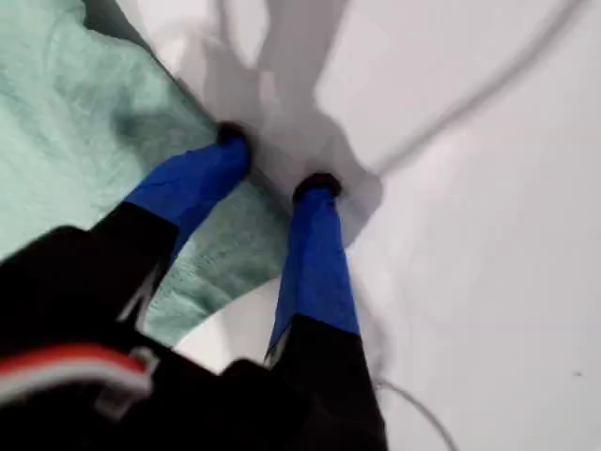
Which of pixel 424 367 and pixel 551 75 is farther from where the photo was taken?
pixel 424 367

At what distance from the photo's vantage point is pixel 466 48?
16.4cm

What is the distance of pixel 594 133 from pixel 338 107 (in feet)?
0.305

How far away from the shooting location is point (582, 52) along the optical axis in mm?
154

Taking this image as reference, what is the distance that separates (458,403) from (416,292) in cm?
7.3

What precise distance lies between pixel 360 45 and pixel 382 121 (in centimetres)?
3.0

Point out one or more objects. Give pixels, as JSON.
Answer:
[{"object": "sleeve cloth", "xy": [85, 141]}]

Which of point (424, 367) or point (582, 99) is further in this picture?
point (424, 367)

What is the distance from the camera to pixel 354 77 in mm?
181

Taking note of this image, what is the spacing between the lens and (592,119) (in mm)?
162

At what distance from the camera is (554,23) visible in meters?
0.152

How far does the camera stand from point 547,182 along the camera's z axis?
17.7 cm

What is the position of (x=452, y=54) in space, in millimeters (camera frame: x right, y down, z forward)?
(55, -61, 166)

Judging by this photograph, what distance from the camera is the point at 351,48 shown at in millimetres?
176

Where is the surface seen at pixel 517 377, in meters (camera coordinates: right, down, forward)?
(0.107, 0.074, 0.226)

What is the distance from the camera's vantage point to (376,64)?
176 millimetres

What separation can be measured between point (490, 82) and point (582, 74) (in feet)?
0.094
